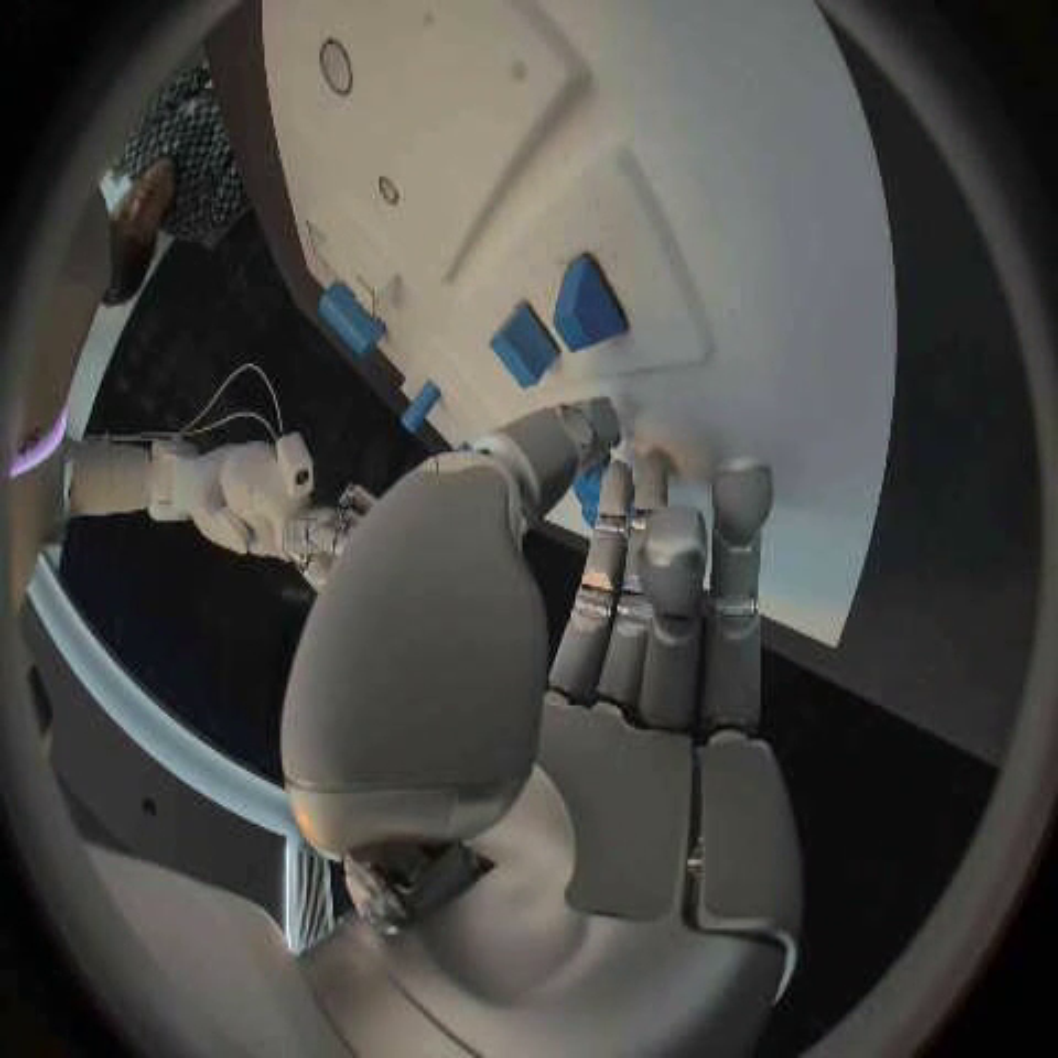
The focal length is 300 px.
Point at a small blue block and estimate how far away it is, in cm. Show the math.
Position in the image: (585, 309)
Edge pixels: (566, 273), (600, 340)
Apparent size = sqrt((600 - 566)**2 + (340 - 273)**2) = 75 px
True size ~ 2.0 cm
Distance = focal length * true size / apparent size = 300 * 2.0 / 75 = 8.0 cm
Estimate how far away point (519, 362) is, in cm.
10.7
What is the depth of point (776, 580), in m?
0.131
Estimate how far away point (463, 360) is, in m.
0.184
